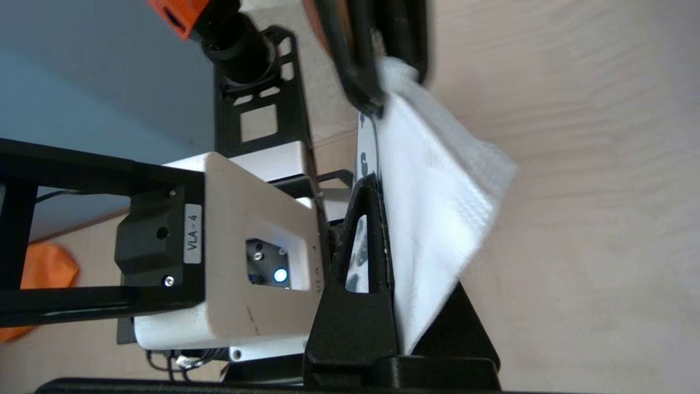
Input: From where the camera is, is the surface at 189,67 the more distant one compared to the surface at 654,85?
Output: yes
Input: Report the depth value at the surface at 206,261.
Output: 23.4 centimeters
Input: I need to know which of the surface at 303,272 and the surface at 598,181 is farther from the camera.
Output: the surface at 303,272
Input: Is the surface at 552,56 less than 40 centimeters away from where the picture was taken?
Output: yes
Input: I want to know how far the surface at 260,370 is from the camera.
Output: 43.1 centimeters
